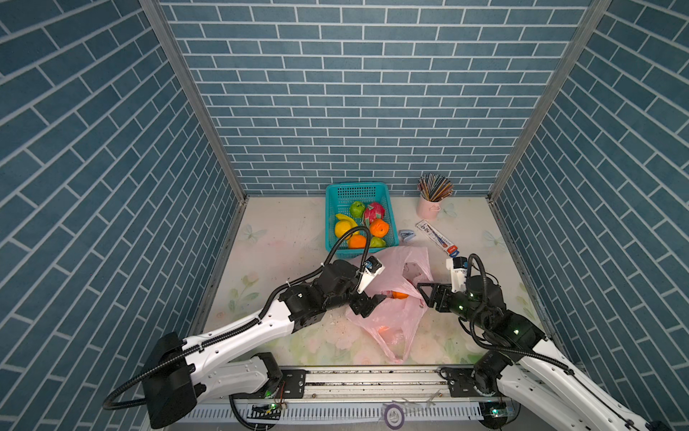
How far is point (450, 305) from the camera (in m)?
0.663
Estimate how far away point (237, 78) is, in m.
0.865
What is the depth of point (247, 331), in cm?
46.9
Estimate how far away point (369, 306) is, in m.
0.661
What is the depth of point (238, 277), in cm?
97.1
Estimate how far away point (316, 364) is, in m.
0.791
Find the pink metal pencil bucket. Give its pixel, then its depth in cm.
(427, 210), 110.1 cm
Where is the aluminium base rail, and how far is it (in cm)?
(346, 387), 75.9 cm
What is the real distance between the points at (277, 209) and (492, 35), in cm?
100.4
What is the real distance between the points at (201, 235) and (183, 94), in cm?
47.4
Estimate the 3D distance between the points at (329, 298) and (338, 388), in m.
0.368
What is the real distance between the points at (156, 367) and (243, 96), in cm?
83.7
